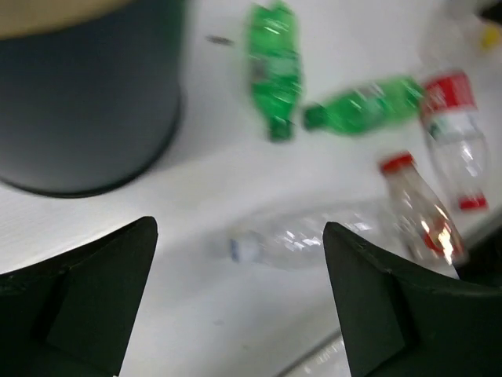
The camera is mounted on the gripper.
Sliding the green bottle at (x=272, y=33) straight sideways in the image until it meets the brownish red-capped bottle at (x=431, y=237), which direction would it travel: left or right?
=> right
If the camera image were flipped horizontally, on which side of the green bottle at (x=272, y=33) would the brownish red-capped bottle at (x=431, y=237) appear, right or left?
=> left
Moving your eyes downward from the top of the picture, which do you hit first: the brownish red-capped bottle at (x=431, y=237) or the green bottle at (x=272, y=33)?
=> the green bottle
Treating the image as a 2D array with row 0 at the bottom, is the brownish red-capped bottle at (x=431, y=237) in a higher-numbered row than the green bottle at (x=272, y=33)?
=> no
